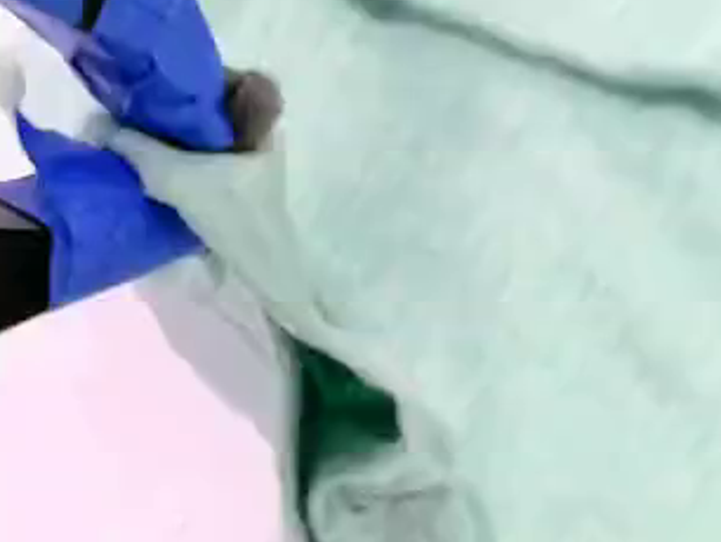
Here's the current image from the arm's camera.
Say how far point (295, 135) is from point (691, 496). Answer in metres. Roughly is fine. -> Roughly 0.09 m in a straight line.
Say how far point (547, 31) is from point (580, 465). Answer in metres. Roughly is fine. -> Roughly 0.07 m in a straight line.
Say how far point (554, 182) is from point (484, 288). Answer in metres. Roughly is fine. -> Roughly 0.02 m in a straight line.
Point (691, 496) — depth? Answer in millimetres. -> I'd estimate 130 mm.
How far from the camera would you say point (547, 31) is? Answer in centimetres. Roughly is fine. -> I'd estimate 15 cm.
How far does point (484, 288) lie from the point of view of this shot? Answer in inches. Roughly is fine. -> Approximately 6 in.
